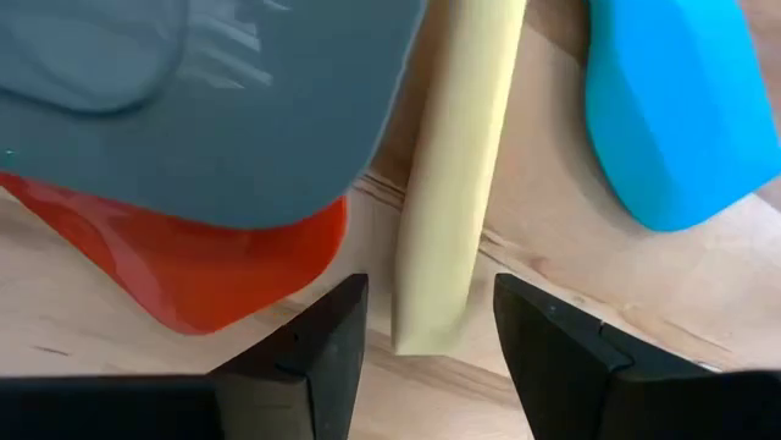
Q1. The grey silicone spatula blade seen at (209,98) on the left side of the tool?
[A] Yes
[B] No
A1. [A]

